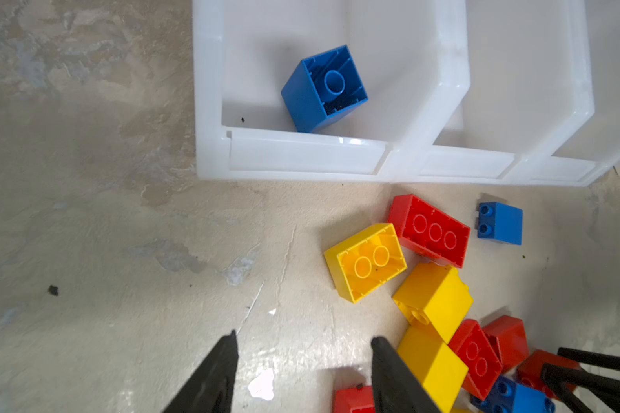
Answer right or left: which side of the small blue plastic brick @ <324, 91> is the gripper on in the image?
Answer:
left
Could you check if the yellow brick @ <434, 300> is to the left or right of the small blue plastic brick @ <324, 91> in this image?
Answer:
right
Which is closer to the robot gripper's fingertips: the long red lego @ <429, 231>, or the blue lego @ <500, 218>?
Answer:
long red lego
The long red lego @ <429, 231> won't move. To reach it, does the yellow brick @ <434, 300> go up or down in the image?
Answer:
up
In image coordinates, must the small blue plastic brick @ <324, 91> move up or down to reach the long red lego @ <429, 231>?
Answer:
down
